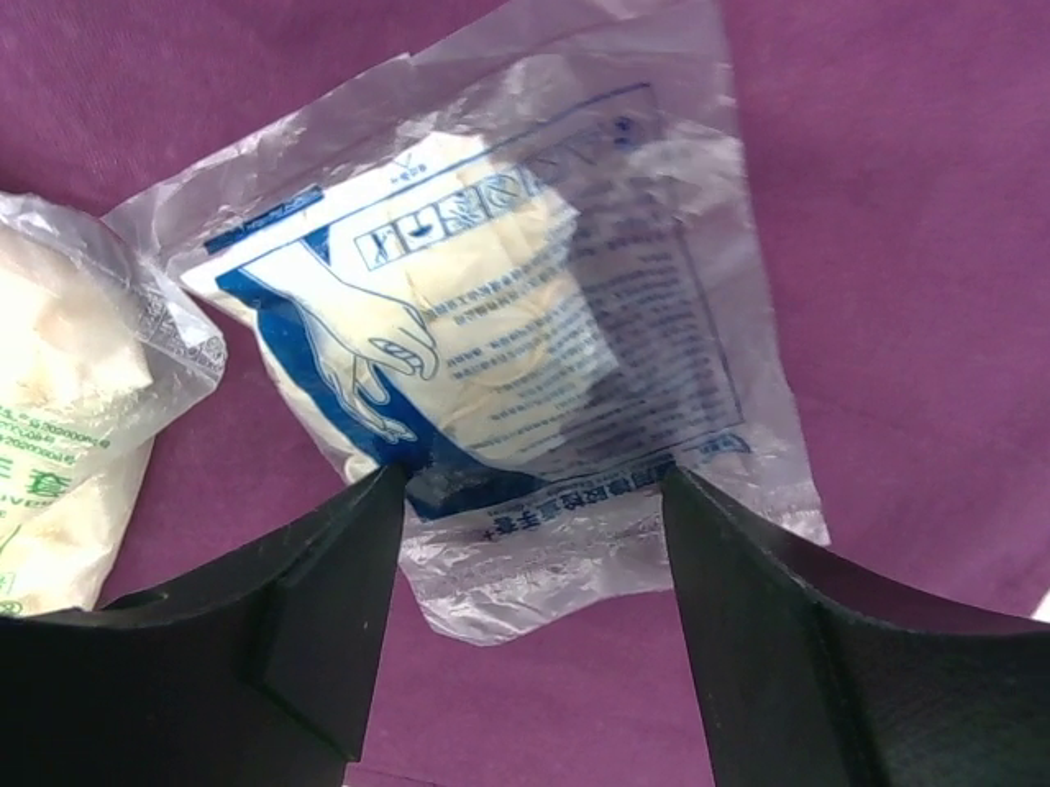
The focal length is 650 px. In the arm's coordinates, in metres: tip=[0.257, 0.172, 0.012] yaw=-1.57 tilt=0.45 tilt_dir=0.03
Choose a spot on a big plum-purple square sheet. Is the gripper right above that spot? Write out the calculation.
Big plum-purple square sheet: pixel (894, 115)
Spot straight below the gripper: (532, 481)
Error right in the picture ≈ 0.065 m
Error up in the picture ≈ 0.078 m
Picture right, in the arm's axes = (cos(yaw), sin(yaw)) = (cos(-1.57), sin(-1.57)) = (0.001, -1.000)
Picture up, in the arm's axes = (-sin(yaw), cos(yaw)) = (1.000, 0.001)
Move = error right × picture right + error up × picture up = 0.065 × (0.001, -1.000) + 0.078 × (1.000, 0.001) = (0.078, -0.065) m
Target = tip + move = (0.257, 0.172) + (0.078, -0.065) = (0.335, 0.107) m
Length of the move = √(0.078² + (-0.065)²) = 0.102 m
Lined up (within 0.02 m)? 0.102 ≥ 0.02, so no
